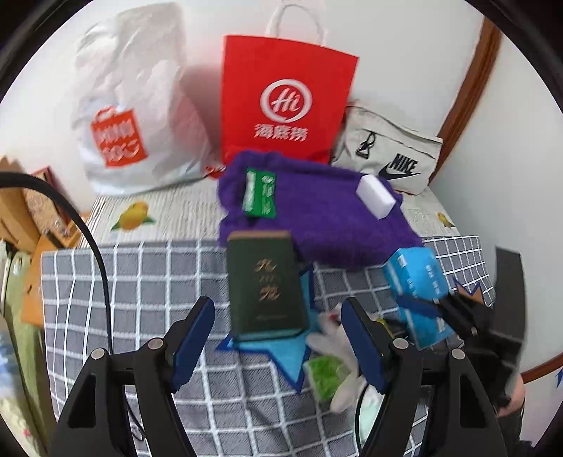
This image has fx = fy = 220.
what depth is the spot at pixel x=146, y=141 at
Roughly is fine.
24cm.

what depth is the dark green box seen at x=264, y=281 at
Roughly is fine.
22cm.

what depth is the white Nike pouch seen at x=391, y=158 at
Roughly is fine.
42cm.

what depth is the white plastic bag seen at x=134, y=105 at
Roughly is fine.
20cm.

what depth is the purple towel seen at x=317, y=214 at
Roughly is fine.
37cm.

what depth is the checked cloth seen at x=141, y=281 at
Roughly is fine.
25cm.

